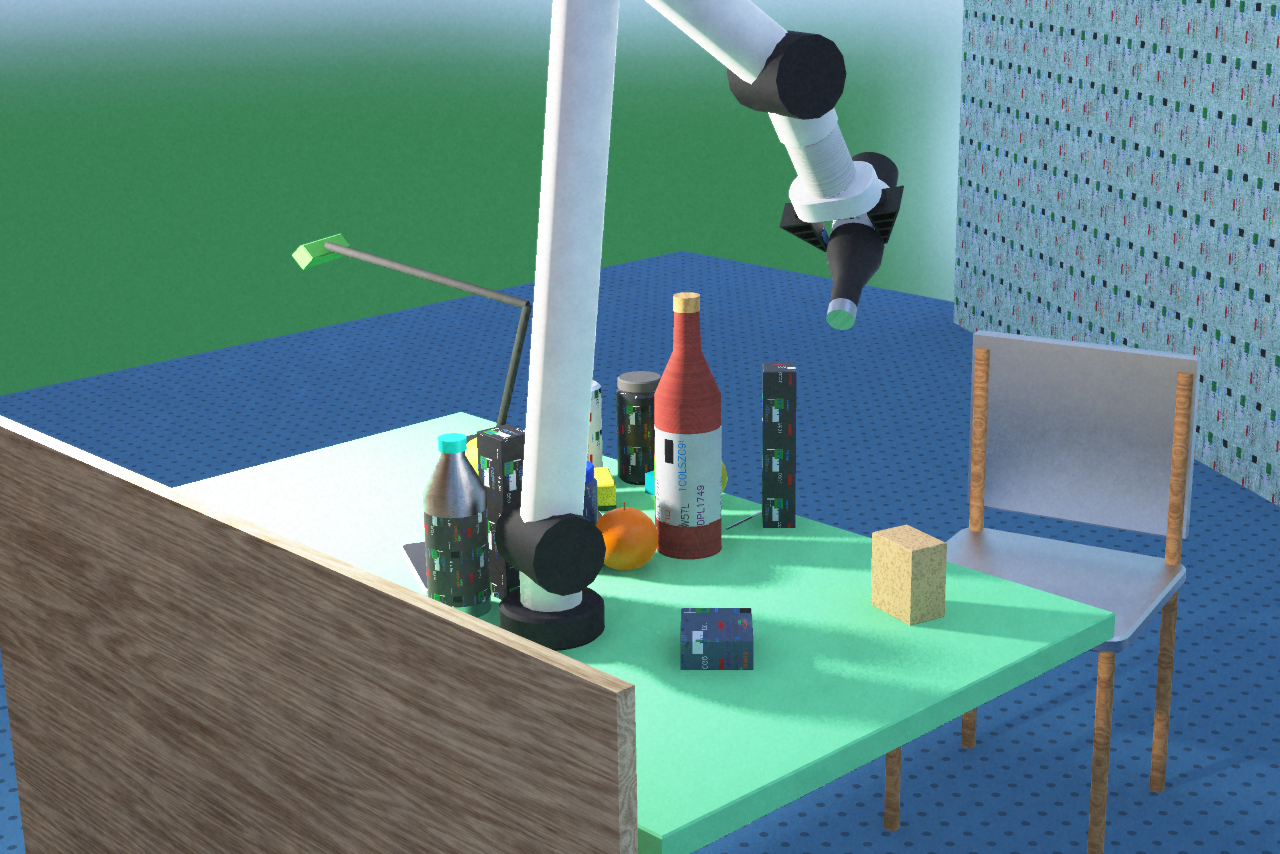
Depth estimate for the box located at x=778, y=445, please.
Approximately 2.23 meters.
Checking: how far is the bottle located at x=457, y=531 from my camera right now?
Approximately 1.98 meters.
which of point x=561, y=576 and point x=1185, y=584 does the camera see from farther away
Point x=1185, y=584.
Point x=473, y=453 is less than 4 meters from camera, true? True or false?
True.
